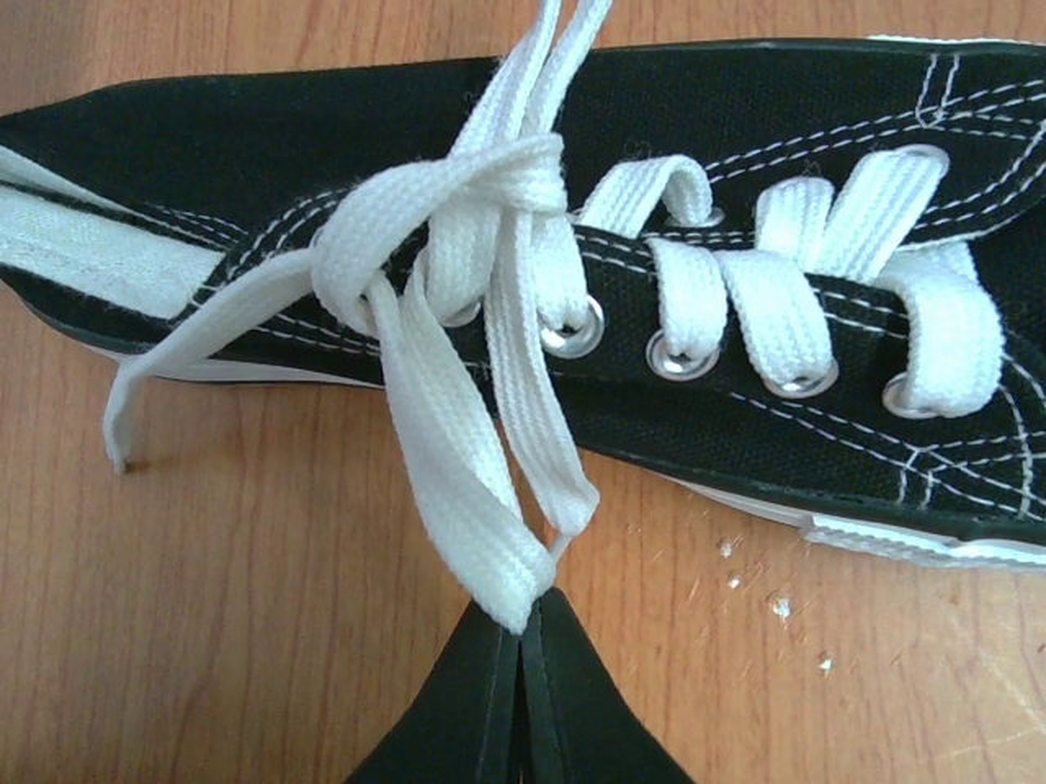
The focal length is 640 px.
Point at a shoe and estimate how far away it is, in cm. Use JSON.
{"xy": [754, 285], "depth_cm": 8.3}
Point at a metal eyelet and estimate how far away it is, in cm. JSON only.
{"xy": [567, 343], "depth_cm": 8.9}
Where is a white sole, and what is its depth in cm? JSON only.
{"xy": [885, 539], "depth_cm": 9.7}
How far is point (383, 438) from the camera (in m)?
0.144
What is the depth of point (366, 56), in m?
0.160
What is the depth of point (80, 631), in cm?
15.1
